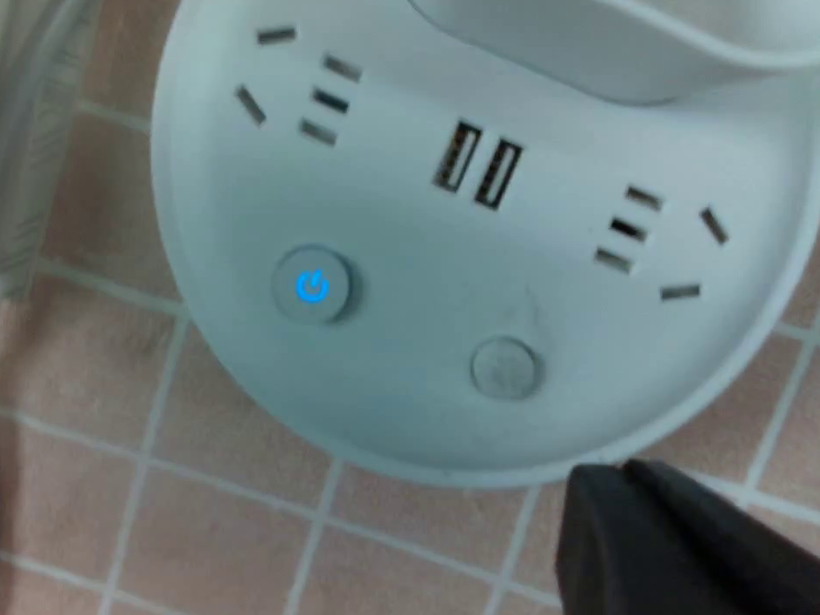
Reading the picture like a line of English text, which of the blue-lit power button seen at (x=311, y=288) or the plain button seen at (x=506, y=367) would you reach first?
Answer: the blue-lit power button
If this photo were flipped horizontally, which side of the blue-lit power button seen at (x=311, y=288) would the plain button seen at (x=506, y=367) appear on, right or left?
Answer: left
